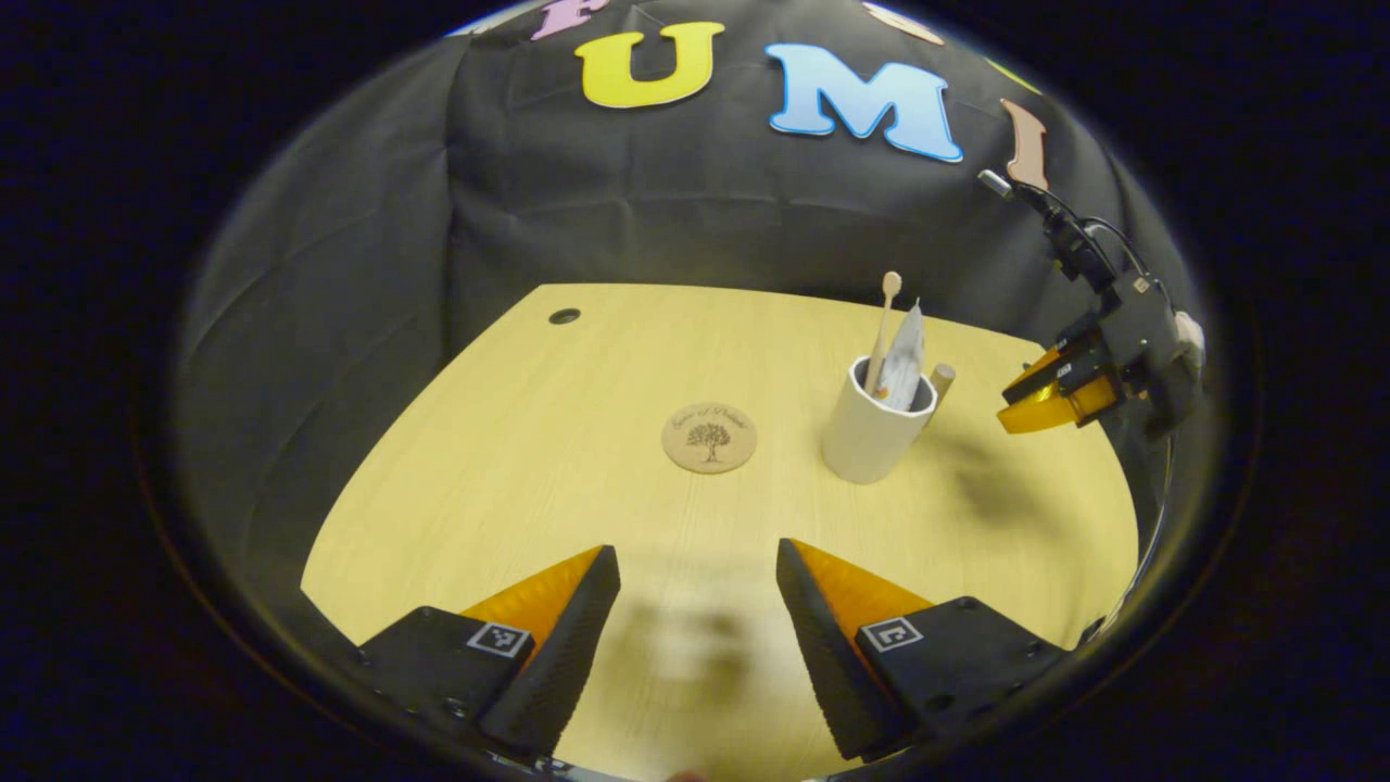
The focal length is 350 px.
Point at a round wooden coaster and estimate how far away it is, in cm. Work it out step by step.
Position in the image: (707, 432)
Edge pixels: (661, 438), (756, 438)
Span in the image = 756 − 661 = 95 px
Physical span ≈ 12.4 cm
Depth = focal length × physical span / span in the image = 350 × 12.4 / 95 = 45.7 cm
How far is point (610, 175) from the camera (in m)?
0.61
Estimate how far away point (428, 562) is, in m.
0.29
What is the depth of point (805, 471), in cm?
40.5
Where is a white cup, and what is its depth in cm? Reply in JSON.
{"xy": [871, 432], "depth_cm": 32.0}
